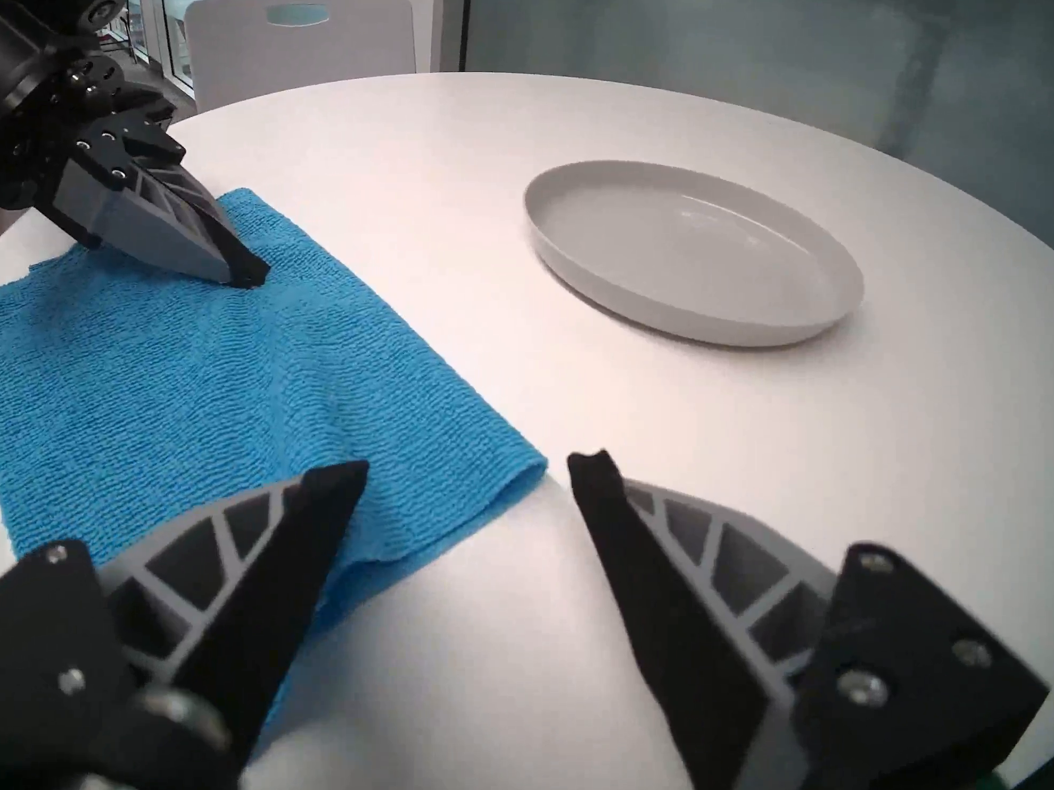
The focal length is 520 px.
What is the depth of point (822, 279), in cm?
26.4
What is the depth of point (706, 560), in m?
0.08
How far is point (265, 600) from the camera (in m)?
0.08
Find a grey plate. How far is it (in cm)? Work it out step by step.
Location: (689, 254)
Endpoints: (526, 209), (860, 300)
Span in pixels = √((860 − 526)² + (300 − 209)²) = 346 px
Physical span ≈ 17.6 cm
Depth = focal length × physical span / span in pixels = 520 × 17.6 / 346 = 26.5 cm
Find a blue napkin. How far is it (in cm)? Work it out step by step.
Location: (149, 393)
Endpoints: (15, 552), (389, 307)
Span in pixels = √((389 − 15)² + (552 − 307)²) = 447 px
Physical span ≈ 14.8 cm
Depth = focal length × physical span / span in pixels = 520 × 14.8 / 447 = 17.2 cm
